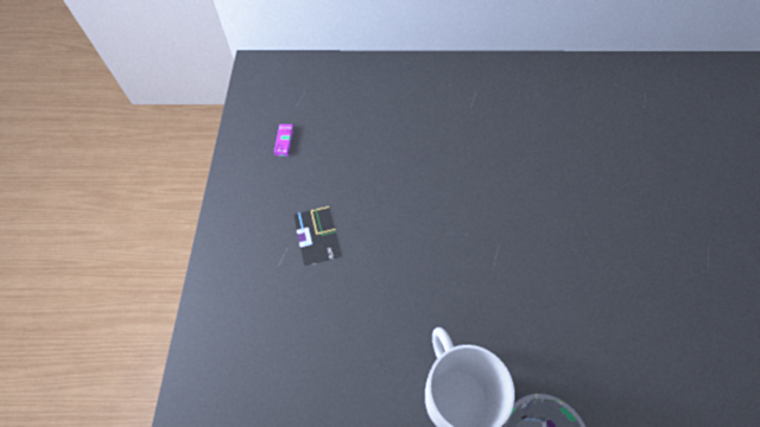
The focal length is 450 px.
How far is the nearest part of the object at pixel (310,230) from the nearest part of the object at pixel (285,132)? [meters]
0.108

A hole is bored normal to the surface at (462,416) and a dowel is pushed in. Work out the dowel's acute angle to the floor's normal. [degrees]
0

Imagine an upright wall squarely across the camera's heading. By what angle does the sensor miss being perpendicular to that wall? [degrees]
30

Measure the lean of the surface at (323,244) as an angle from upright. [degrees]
90

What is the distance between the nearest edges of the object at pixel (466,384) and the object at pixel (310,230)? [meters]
0.173

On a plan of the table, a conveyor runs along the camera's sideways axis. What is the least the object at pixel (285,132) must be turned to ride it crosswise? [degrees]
2

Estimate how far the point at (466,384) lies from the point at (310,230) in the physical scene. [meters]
0.295

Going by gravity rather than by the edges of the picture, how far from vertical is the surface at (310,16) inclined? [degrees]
0

